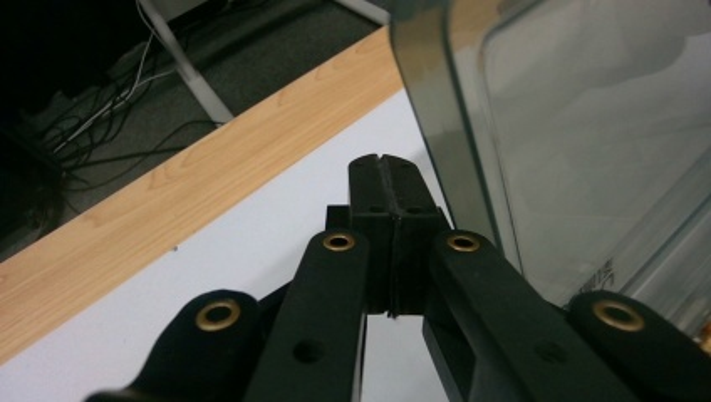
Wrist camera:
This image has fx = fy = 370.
lens-to-point at (47,226) distance	115.2 centimetres
sensor-to-point at (614,315) distance	6.1 centimetres
the point at (131,309) camera range	20.1 centimetres
